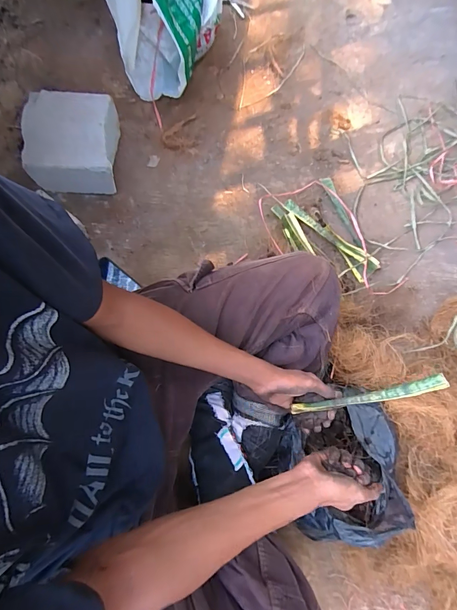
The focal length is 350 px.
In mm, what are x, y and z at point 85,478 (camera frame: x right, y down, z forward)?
(-174, 211, 422)

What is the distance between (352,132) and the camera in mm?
889

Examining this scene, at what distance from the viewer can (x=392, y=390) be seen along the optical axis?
501 mm

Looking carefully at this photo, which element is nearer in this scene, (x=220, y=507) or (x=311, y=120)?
(x=220, y=507)

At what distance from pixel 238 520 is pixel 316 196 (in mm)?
695

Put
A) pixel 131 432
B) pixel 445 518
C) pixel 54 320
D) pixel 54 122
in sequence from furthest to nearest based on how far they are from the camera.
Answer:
pixel 54 122
pixel 445 518
pixel 131 432
pixel 54 320

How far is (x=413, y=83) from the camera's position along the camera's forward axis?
3.020ft

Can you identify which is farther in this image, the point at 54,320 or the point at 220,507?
the point at 220,507

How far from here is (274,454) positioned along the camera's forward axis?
631 mm

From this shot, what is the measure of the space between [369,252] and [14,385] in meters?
0.74

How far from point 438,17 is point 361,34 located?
0.25m

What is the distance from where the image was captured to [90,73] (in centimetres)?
89.9

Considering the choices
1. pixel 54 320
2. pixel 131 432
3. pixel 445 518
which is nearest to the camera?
pixel 54 320

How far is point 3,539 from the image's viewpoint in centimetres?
27.8

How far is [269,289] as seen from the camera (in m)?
0.56

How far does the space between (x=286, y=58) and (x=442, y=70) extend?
1.408 feet

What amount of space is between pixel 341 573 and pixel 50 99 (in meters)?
1.13

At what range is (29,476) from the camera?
31.2 centimetres

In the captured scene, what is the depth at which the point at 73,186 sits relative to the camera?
78.4cm

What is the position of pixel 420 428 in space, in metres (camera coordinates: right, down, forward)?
(0.348, 0.222, 0.629)

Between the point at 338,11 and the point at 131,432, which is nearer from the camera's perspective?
the point at 131,432

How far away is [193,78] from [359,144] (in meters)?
0.47

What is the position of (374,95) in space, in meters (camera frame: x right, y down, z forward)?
(0.390, -0.558, 0.915)
